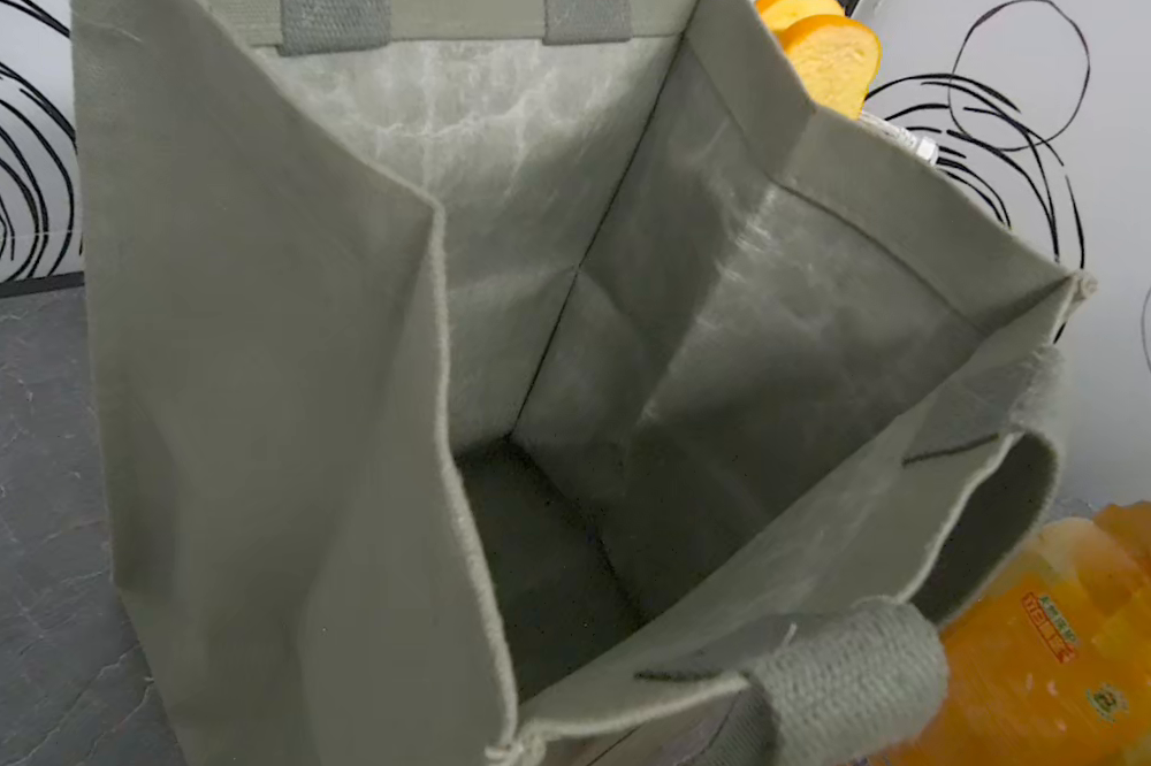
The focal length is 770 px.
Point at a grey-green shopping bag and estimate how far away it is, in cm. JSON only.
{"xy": [307, 323], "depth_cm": 18.0}
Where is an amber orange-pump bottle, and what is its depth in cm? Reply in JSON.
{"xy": [1064, 681], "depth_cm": 30.9}
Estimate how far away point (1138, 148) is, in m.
0.63
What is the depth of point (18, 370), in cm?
44.2
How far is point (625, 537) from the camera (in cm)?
43.2
